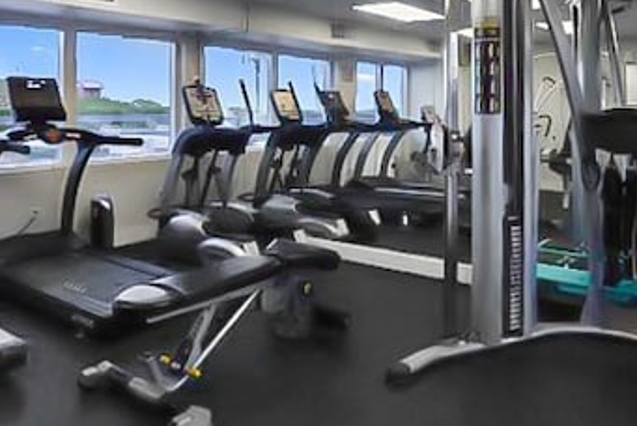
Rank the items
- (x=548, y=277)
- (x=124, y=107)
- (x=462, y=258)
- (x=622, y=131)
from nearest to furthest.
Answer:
(x=622, y=131)
(x=548, y=277)
(x=462, y=258)
(x=124, y=107)

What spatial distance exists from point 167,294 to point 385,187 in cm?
450

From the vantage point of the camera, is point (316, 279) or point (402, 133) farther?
point (402, 133)

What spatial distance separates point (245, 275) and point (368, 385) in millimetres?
741

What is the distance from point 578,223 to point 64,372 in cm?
357

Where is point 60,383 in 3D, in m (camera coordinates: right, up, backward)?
(-1.17, -0.77, -2.84)

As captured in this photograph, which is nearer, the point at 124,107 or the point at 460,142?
the point at 460,142

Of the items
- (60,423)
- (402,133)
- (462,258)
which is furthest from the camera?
(402,133)

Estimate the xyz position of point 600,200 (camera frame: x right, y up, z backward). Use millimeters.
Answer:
(1568, 72, -3359)

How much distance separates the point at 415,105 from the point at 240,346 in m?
6.08

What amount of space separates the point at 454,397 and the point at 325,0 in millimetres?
4529

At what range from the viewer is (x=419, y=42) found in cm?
816

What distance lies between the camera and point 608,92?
434 centimetres

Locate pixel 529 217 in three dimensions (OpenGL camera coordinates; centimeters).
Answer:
(108, -2, -309)

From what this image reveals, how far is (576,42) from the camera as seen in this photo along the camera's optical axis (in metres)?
4.30

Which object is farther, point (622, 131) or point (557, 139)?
point (557, 139)

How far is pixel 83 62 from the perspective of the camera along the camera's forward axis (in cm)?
575

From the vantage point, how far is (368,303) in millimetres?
3958

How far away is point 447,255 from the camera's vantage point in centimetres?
296

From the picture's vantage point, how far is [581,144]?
318 centimetres

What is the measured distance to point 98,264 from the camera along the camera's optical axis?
14.5ft

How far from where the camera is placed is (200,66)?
660 centimetres

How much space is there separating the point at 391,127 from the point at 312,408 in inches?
185
